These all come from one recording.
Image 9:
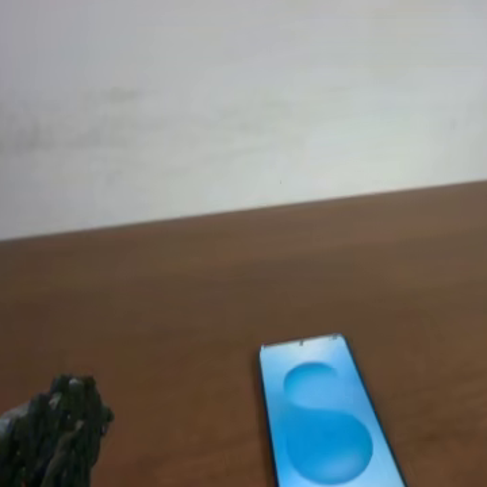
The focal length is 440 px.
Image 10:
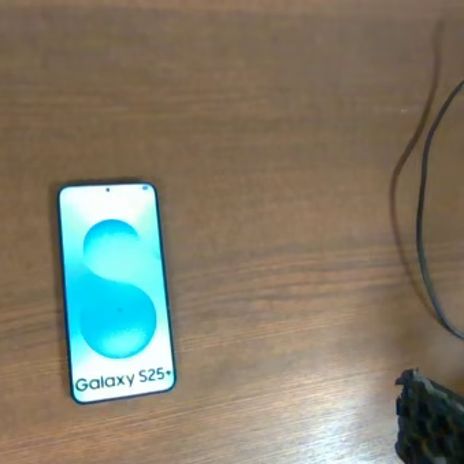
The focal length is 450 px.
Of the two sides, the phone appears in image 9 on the right.
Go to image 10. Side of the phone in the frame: left.
